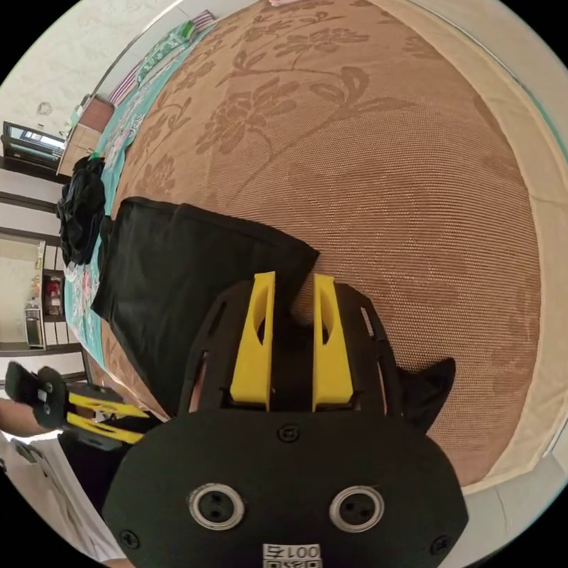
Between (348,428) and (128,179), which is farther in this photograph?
(128,179)

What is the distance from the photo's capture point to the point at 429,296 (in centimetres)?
12.8

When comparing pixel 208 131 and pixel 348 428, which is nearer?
pixel 348 428

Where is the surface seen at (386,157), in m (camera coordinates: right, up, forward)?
(0.094, 0.116, 0.143)

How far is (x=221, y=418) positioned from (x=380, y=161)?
8.26 inches

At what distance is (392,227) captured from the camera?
14.3 cm

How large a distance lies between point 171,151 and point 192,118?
0.082 m

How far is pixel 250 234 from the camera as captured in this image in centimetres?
19.5

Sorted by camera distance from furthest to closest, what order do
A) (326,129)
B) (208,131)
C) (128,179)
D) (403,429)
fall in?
(128,179), (208,131), (326,129), (403,429)

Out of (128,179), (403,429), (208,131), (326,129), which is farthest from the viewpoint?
(128,179)

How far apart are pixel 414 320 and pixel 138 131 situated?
87.2 cm

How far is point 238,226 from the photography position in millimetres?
204

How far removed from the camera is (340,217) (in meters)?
0.164

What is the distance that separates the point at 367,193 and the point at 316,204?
0.048m

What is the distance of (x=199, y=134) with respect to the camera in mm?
265

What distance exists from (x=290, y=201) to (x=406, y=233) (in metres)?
0.112

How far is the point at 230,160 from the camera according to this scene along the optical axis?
225mm

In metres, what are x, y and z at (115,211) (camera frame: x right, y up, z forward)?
(-0.479, 0.201, 0.409)

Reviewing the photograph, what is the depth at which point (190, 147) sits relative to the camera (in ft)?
0.891

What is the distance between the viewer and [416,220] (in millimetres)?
133

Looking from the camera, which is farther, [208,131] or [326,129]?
[208,131]

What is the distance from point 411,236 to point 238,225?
16.9cm

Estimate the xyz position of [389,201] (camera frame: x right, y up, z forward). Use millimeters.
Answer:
(90, 69, 144)
